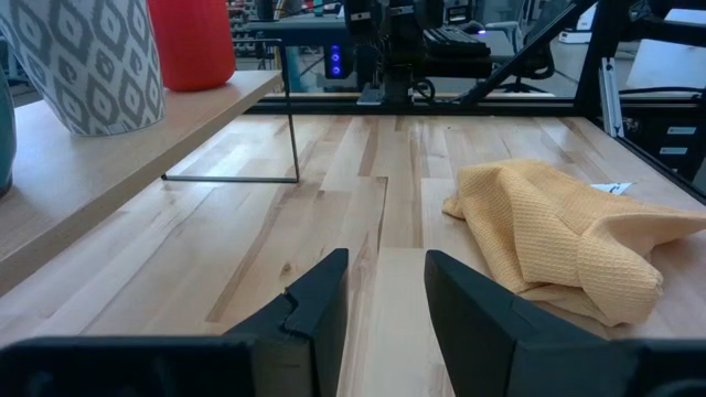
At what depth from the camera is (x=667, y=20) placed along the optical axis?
2.024 ft

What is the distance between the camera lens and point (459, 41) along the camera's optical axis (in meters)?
0.90

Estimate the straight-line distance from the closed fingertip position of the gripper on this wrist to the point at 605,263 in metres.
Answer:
0.20

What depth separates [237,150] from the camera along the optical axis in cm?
61.1

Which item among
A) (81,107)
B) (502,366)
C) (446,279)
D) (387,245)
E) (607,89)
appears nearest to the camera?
(502,366)

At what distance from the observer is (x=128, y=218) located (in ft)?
1.44

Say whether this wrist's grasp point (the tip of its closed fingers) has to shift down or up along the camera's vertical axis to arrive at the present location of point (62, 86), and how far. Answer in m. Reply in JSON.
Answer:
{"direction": "up", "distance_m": 0.089}

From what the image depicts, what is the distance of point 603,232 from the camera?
274 millimetres

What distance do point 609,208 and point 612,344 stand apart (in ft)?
1.35

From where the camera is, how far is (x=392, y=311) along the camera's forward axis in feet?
0.99

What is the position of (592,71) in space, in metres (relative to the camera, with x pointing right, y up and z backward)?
(0.447, 0.248, -0.667)

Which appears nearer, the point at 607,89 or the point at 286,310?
the point at 286,310

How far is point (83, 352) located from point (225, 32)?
0.36m

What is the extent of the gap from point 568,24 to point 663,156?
0.35 m

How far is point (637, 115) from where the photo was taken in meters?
0.70

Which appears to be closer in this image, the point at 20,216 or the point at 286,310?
the point at 286,310

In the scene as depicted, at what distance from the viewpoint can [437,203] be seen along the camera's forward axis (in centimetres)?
44.7

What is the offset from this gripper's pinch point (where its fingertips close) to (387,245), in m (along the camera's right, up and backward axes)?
(0.023, -0.026, -0.268)

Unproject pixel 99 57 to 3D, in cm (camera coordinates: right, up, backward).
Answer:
(-15.2, 8.6, -21.0)

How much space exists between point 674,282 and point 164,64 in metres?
0.49

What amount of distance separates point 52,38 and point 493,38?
1.13 metres

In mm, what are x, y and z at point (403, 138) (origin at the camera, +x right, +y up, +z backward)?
(84, 114, -636)

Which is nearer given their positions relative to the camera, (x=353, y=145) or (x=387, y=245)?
(x=387, y=245)

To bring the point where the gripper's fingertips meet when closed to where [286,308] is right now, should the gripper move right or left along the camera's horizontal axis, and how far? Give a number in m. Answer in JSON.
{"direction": "left", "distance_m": 0.023}

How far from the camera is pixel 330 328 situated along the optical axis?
7.2 cm

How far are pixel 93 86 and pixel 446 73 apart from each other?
2.822 feet

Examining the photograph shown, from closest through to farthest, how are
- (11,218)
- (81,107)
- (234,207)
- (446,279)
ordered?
(446,279), (11,218), (81,107), (234,207)
